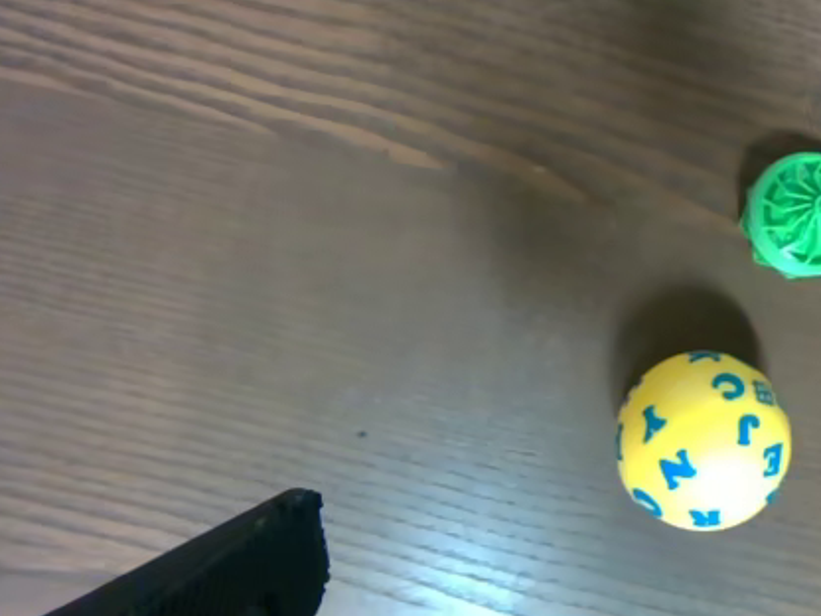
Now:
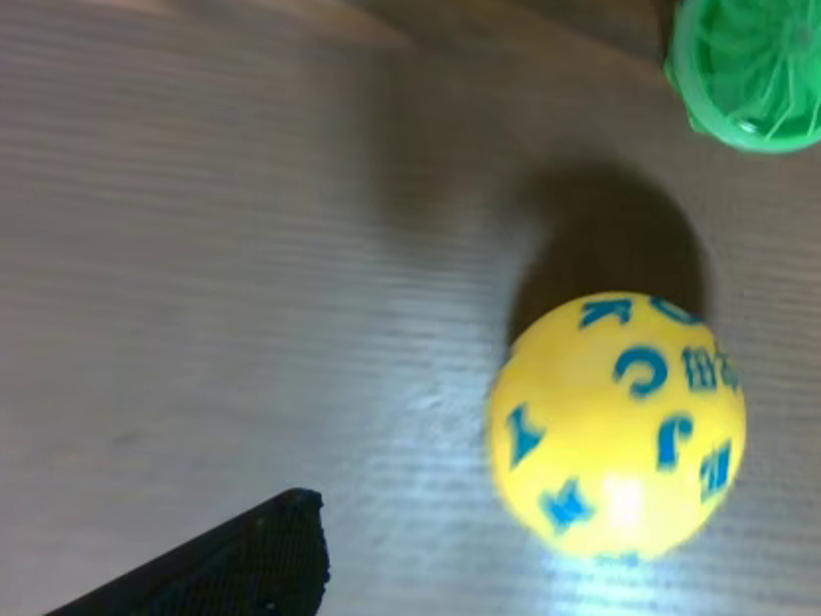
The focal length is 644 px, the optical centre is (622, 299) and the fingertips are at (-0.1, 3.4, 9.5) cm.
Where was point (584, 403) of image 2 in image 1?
[694, 400]
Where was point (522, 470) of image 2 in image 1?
[651, 443]
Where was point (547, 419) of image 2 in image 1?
[670, 410]
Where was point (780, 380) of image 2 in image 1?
[811, 441]
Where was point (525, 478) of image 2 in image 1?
[652, 449]
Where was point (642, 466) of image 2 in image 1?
[729, 440]
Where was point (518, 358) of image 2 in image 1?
[644, 384]
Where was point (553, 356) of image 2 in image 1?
[673, 377]
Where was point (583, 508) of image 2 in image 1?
[689, 468]
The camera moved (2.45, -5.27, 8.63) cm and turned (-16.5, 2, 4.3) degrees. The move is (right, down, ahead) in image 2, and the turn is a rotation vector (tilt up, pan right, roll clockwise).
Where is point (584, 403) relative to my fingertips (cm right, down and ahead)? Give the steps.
Same point in image 1: (694, 400)
Lens distortion: small
Without the rotation = (694, 400) rotated by (16.5, -2, -4.3) degrees = (671, 209)
Disparity in y = 209 - 403 = -194 px
Pixels from centre = 209 - 299 = -90 px
Depth = (focal length * move down - pixels from centre * move ahead) / disparity = (644 * (-5.27) - (-90) * 8.63) / (-194) = (-3393.88 - (-776.7)) / (-194) = -2617.18 / (-194) = 13.5 cm
Right of the camera = (x - centre x) * depth / focal length = (584 - 622) * 13.5 / 644 = -0.8 cm
Down from the camera = (y - centre y) * depth / focal length = (403 - 299) * 13.5 / 644 = 2.2 cm
From the fingertips = (right, down, depth) - fingertips = (-0.8, 2.2, 13.5) - (-0.1, 3.4, 9.5) = (-0.7, -1.2, 4.0) cm
If I closed now, would that point be between the fingertips? no
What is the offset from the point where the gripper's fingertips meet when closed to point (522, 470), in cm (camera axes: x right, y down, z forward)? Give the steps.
Same point in image 1: (651, 443)
Lens distortion: small
Without the rotation = (651, 443) rotated by (16.5, -2, -4.3) degrees = (632, 254)
Disparity in y = 254 - 470 = -216 px
Pixels from centre = 254 - 299 = -45 px
Depth = (focal length * move down - pixels from centre * move ahead) / disparity = (644 * (-5.27) - (-45) * 8.63) / (-216) = (-3393.88 - (-388.35)) / (-216) = -3005.53 / (-216) = 13.9 cm
Right of the camera = (x - centre x) * depth / focal length = (522 - 622) * 13.9 / 644 = -2.2 cm
Down from the camera = (y - centre y) * depth / focal length = (470 - 299) * 13.9 / 644 = 3.7 cm
From the fingertips = (right, down, depth) - fingertips = (-2.2, 3.7, 13.9) - (-0.1, 3.4, 9.5) = (-2.1, 0.3, 4.4) cm
If I closed now, would that point be between the fingertips? no
